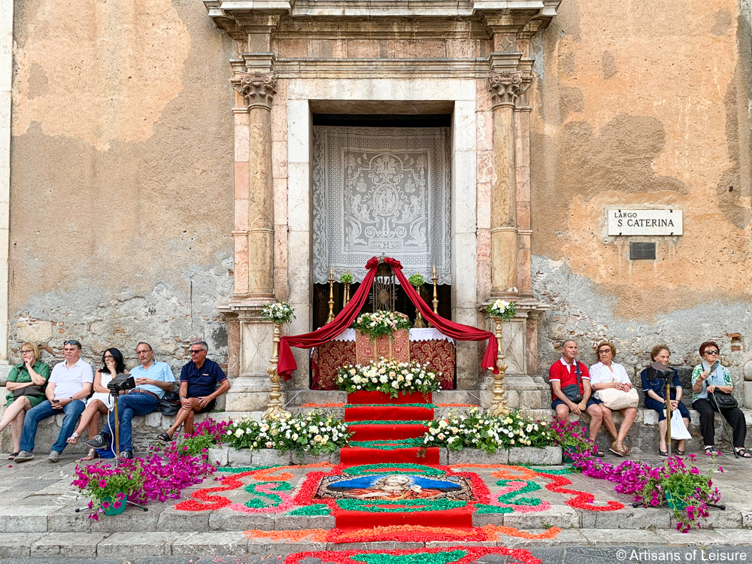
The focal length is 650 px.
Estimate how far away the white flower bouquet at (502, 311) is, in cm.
716.0
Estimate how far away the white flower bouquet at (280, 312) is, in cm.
722.3
